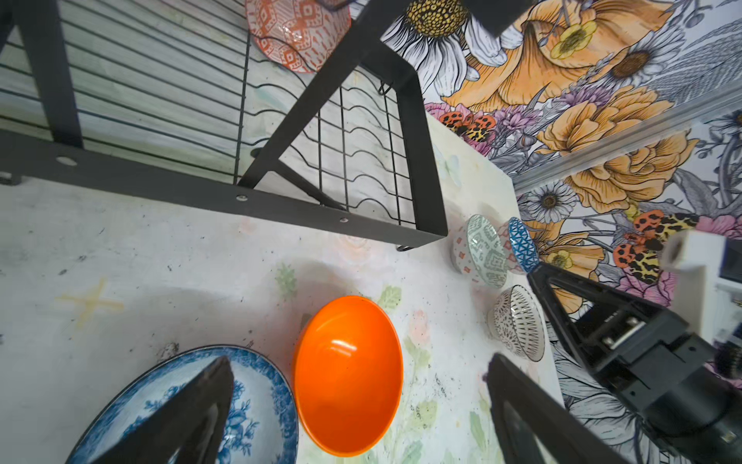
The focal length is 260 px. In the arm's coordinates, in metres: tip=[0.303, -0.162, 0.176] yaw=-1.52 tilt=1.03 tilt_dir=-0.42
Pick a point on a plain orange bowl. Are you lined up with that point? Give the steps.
Plain orange bowl: pixel (348, 373)
Where the gripper would land if lowered vertically: (263, 357)
Error right in the picture ≈ 0.101 m
Error up in the picture ≈ -0.018 m
Picture right, in the arm's axes = (cos(yaw), sin(yaw)) = (cos(-1.52), sin(-1.52)) = (0.051, -0.999)
Picture up, in the arm's axes = (-sin(yaw), cos(yaw)) = (0.999, 0.051)
Move = error right × picture right + error up × picture up = 0.101 × (0.051, -0.999) + (-0.018) × (0.999, 0.051) = (-0.013, -0.102) m
New position = tip + move = (0.303, -0.162) + (-0.013, -0.102) = (0.290, -0.264) m
Length of the move = √((-0.013)² + (-0.102)²) = 0.103 m
Lined up (within 0.02 m)? 0.103 ≥ 0.02, so no
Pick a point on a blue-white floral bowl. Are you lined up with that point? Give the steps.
Blue-white floral bowl: pixel (257, 402)
Where the gripper would land if lowered vertically: (263, 357)
Error right in the picture ≈ 0.010 m, ignoring height (the point only appears left of the landing spot because of the viewpoint)
Error up in the picture ≈ -0.031 m
Picture right, in the arm's axes = (cos(yaw), sin(yaw)) = (cos(-1.52), sin(-1.52)) = (0.051, -0.999)
Picture up, in the arm's axes = (-sin(yaw), cos(yaw)) = (0.999, 0.051)
Move = error right × picture right + error up × picture up = 0.010 × (0.051, -0.999) + (-0.031) × (0.999, 0.051) = (-0.030, -0.012) m
New position = tip + move = (0.303, -0.162) + (-0.030, -0.012) = (0.273, -0.174) m
Length of the move = √((-0.030)² + (-0.012)²) = 0.032 m
Lined up (within 0.02 m)? 0.032 ≥ 0.02, so no
